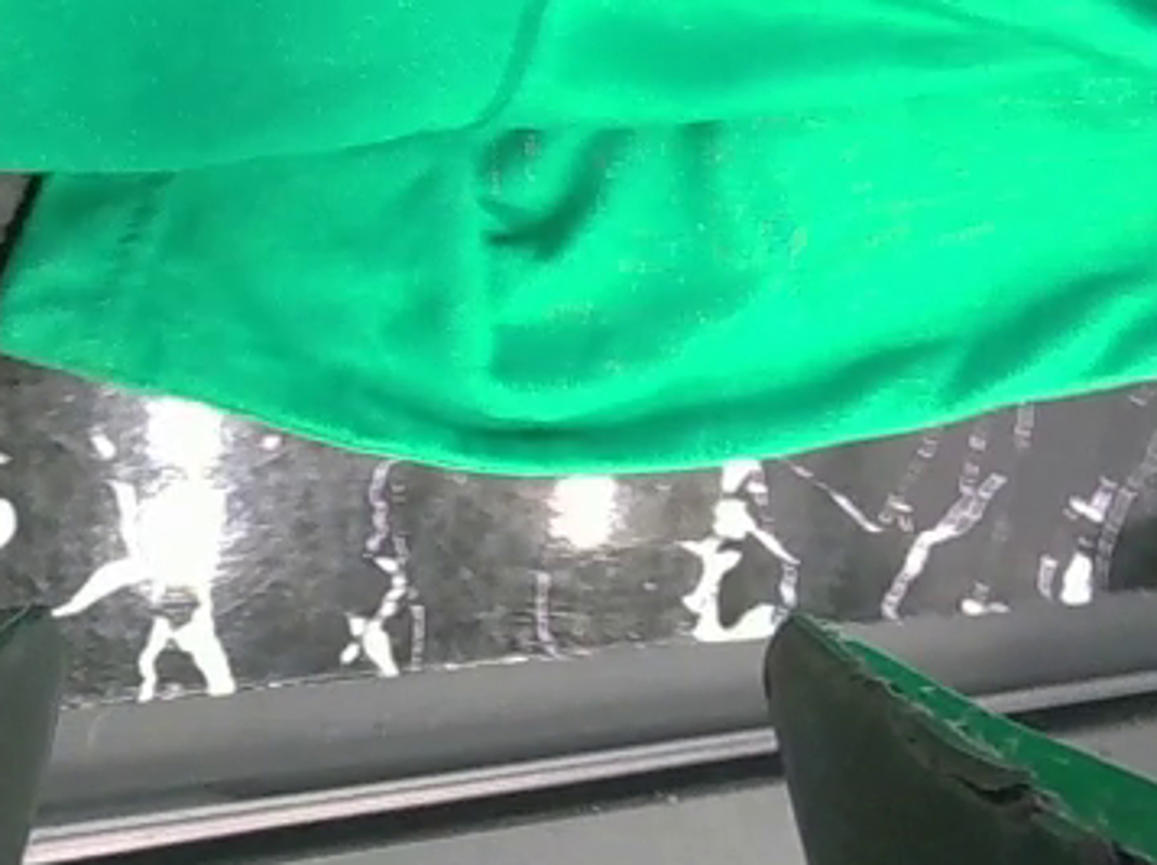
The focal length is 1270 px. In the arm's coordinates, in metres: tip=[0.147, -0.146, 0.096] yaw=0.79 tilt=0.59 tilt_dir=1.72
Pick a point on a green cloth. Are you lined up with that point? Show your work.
Green cloth: at (529, 82)
Going straight down, the gripper lands at: (242, 426)
Gap right in the picture ≈ 0.042 m
Gap up in the picture ≈ 0.058 m
Picture right, in the arm's axes = (cos(yaw), sin(yaw)) = (cos(0.79), sin(0.79)) = (0.704, 0.710)
Picture up, in the arm's axes = (-sin(yaw), cos(yaw)) = (-0.710, 0.704)
Move = gap right * picture right + gap up * picture up = 0.042 * (0.704, 0.710) + 0.058 * (-0.710, 0.704) = (-0.012, 0.071) m
Goal = tip + move = (0.147, -0.146) + (-0.012, 0.071) = (0.135, -0.075) m
Distance to move = sqrt((-0.012)^2 + 0.071^2) = 0.072 m
Lined up (within 0.02 m)? 0.072 >= 0.02, so no
